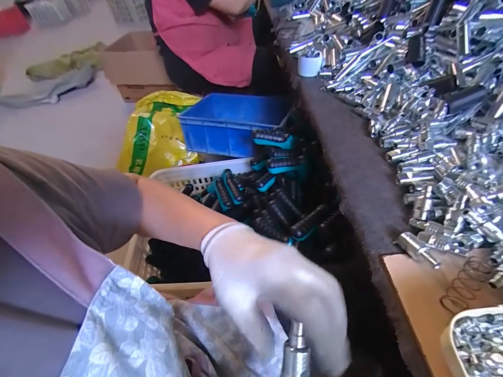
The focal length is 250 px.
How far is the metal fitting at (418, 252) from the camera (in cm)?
31.6
